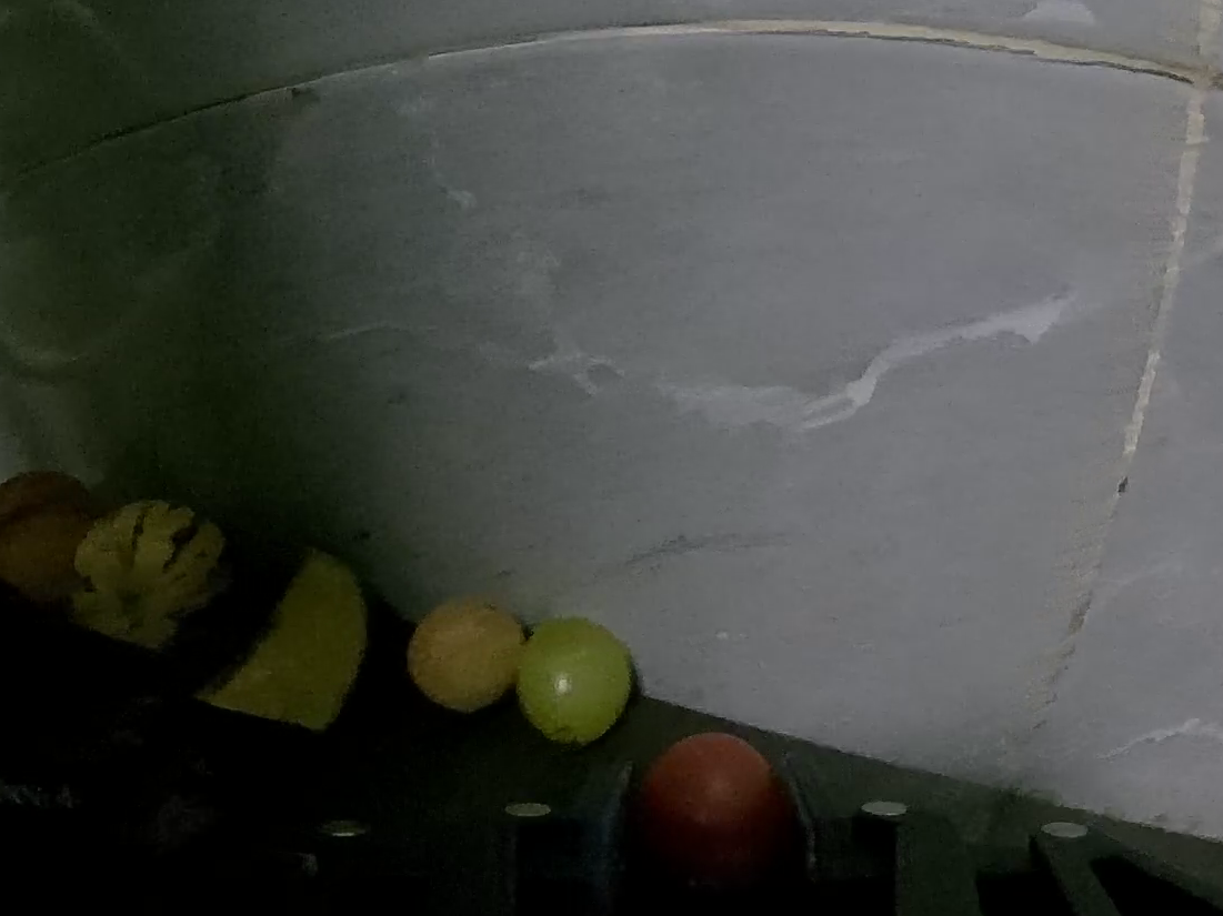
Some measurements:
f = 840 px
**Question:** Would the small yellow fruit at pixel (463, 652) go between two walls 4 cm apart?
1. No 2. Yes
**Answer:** 2

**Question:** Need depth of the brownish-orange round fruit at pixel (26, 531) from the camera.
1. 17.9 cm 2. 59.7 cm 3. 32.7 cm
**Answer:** 1

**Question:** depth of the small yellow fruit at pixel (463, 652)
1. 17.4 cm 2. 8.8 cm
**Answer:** 1

